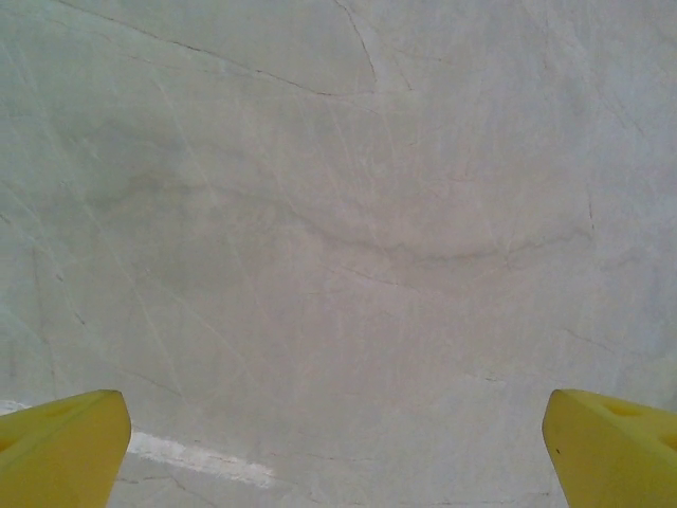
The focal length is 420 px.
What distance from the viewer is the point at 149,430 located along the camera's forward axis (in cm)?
15.9

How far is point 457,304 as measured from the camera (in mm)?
213

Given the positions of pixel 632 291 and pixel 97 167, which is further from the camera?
pixel 632 291

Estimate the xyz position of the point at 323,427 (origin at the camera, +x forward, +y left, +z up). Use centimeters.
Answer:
(19.4, 0.4, -8.0)

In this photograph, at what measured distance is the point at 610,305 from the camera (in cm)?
27.3

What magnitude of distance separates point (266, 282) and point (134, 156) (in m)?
0.07

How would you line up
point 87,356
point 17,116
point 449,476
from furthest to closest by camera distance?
point 449,476 → point 87,356 → point 17,116

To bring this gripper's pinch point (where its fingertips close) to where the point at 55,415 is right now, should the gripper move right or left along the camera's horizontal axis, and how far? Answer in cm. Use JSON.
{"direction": "left", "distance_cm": 5.3}

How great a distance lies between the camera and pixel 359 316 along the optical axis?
0.620ft

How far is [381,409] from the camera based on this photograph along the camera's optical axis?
0.678 feet

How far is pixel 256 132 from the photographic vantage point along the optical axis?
152 millimetres

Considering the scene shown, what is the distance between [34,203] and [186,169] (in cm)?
4.7

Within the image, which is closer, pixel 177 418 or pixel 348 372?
pixel 177 418

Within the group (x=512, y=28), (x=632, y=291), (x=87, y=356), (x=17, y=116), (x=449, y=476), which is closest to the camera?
(x=17, y=116)

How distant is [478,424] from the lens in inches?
9.52

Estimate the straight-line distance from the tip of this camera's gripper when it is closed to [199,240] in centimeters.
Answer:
8.7

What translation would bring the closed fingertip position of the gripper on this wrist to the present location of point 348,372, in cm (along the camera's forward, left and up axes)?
(10.0, -0.7, -1.9)

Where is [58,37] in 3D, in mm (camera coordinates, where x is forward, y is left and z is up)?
(122, 81, 65)

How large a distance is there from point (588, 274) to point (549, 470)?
14.1cm

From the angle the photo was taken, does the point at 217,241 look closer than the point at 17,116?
No

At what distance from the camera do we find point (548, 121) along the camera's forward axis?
0.698 ft

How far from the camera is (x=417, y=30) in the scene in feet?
0.56

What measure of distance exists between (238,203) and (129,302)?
0.05 m

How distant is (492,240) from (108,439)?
188 mm

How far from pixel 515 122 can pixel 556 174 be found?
0.04 m

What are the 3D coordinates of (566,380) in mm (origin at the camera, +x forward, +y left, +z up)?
(270, -154, -82)

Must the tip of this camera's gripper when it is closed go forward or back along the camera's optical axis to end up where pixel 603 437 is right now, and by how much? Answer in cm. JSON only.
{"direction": "back", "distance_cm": 1.8}
